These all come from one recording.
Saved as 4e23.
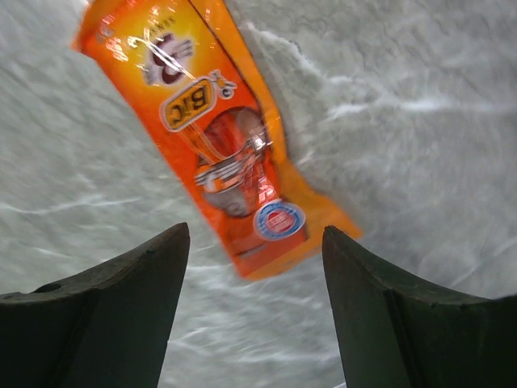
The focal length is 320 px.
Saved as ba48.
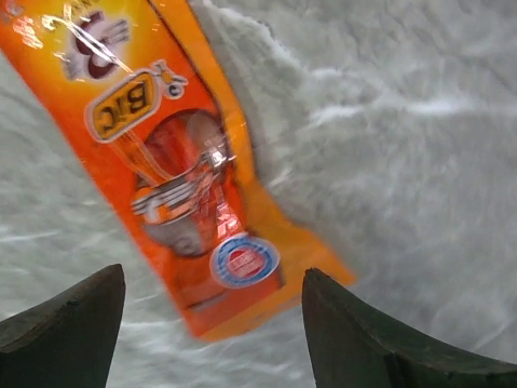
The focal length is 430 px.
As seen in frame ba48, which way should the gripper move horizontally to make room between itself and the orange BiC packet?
Right
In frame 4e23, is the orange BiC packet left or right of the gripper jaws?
Left
